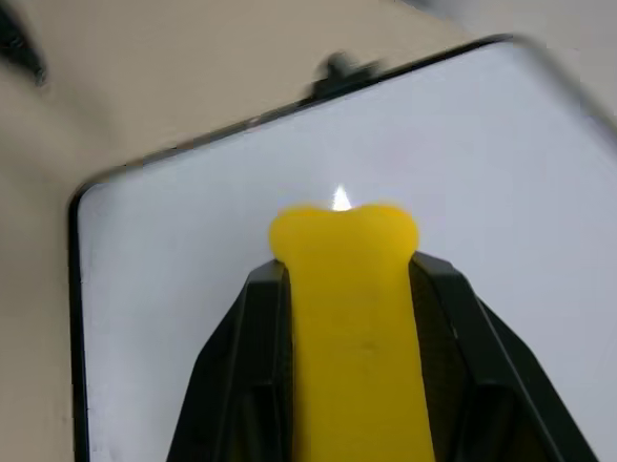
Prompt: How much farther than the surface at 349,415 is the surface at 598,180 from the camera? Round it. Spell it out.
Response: six centimetres

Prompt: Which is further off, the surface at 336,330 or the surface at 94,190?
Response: the surface at 94,190

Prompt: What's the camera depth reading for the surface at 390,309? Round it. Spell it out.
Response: nine centimetres

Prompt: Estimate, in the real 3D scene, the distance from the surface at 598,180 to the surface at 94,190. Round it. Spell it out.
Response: nineteen centimetres

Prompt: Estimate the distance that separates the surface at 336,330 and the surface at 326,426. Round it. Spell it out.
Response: two centimetres

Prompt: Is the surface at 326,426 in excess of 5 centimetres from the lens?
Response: yes

